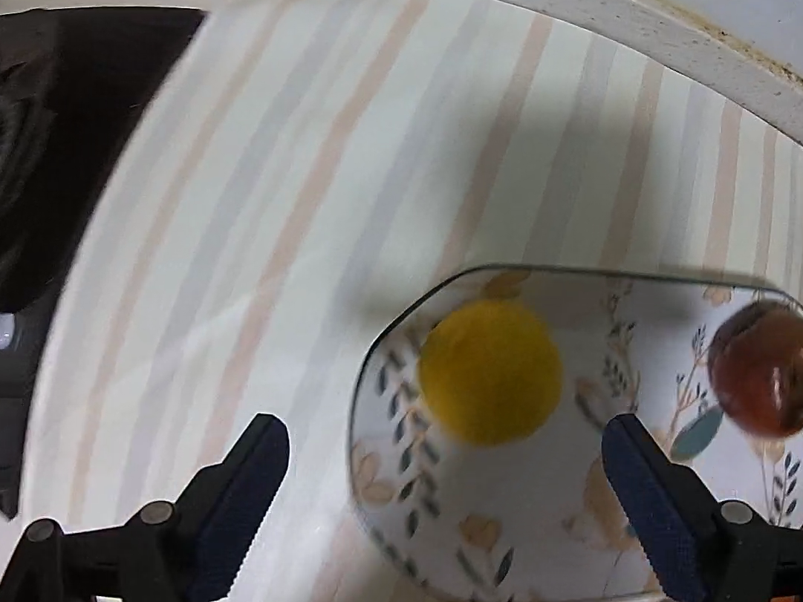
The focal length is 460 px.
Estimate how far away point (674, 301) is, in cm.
20.6
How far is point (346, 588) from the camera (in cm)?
19.6
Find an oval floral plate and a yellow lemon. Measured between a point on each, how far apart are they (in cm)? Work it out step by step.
Oval floral plate: at (515, 523), depth: about 19.7 cm
Yellow lemon: at (491, 373), depth: about 15.9 cm
Gap across the image: about 8.4 cm
Depth gap = 19.7 - 15.9 = 3.8 cm
Total distance = sqrt(gap across the image^2 + depth gap^2) = sqrt(8.4^2 + 3.8^2) = 9.2 cm
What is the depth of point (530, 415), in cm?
16.3
